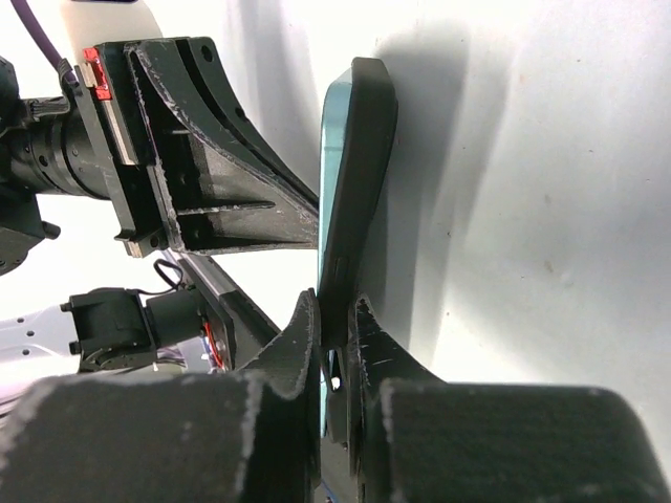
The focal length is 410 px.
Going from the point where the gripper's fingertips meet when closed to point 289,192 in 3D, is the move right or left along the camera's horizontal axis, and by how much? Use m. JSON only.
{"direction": "left", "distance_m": 0.023}

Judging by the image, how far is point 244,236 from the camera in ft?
0.708

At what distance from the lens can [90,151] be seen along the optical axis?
204 millimetres

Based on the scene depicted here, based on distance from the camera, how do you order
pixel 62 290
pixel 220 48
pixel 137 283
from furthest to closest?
pixel 137 283 → pixel 62 290 → pixel 220 48

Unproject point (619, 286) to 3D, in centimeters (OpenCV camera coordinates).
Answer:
(7.3, 0.8, 10.6)

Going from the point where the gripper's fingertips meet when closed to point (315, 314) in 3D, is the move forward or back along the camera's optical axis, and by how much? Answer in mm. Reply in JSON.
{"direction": "back", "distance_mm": 32}

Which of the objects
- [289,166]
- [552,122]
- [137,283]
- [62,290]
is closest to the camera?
[552,122]

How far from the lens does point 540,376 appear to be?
13.3cm

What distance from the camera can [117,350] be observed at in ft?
1.427

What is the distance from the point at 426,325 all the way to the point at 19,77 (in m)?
0.691

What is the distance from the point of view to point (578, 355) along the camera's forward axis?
12.0cm

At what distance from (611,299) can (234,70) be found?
0.892 ft

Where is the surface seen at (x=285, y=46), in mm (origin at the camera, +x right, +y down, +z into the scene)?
(-30, -113, 221)

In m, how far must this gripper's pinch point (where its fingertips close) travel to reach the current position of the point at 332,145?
0.056

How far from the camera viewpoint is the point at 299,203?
19.7cm

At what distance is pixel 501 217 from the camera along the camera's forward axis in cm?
13.2

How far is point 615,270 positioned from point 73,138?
0.239 metres

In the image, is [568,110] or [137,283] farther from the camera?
[137,283]

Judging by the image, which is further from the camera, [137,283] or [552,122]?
[137,283]

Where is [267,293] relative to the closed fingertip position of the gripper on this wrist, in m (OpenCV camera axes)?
(-0.058, 0.016, 0.185)

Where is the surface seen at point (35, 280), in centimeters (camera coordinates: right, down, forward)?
(-50.6, 4.3, 67.2)

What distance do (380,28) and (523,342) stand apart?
128 millimetres

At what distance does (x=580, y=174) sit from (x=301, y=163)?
158mm

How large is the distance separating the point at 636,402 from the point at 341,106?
116mm

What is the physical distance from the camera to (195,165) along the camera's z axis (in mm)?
204

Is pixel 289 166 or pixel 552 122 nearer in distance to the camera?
pixel 552 122

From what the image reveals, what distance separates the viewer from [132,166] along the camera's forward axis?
197 millimetres
